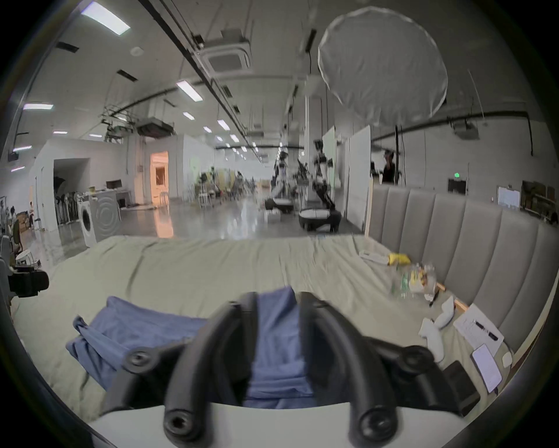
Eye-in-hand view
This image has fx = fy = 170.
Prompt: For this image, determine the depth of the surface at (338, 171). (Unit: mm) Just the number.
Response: 3809

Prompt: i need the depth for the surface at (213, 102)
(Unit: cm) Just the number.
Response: 531.4

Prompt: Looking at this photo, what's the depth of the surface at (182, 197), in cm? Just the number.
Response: 617.2

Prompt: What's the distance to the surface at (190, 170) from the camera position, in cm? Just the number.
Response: 641.2

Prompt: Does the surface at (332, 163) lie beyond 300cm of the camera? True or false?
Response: false

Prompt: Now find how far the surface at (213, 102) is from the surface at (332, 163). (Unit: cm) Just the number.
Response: 608.1

